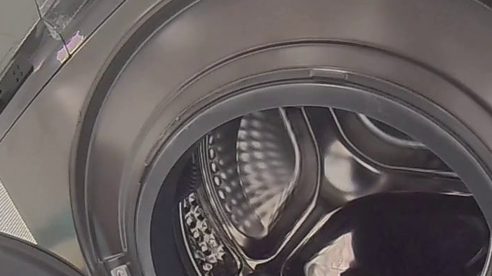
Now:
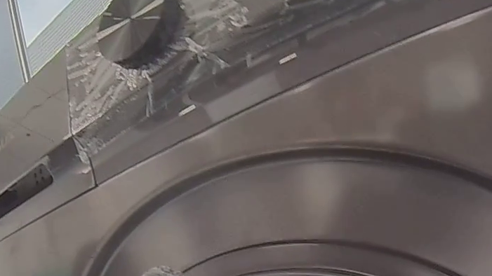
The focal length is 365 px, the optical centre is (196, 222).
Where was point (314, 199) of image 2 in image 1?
[251, 12]
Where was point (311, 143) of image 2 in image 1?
out of view
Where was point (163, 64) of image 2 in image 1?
out of view
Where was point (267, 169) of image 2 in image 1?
out of view
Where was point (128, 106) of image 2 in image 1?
out of view
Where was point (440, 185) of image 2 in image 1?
out of view
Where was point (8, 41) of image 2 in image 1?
out of view
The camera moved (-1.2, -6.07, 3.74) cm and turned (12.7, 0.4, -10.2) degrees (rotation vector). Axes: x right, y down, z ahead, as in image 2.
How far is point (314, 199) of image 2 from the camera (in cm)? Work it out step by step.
Same point in image 1: (251, 12)
Lens distortion: too large to triangulate
Depth ~ 18.5 cm
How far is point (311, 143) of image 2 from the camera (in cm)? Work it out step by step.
Same point in image 1: out of view, so can't triangulate
Depth ~ 17.5 cm
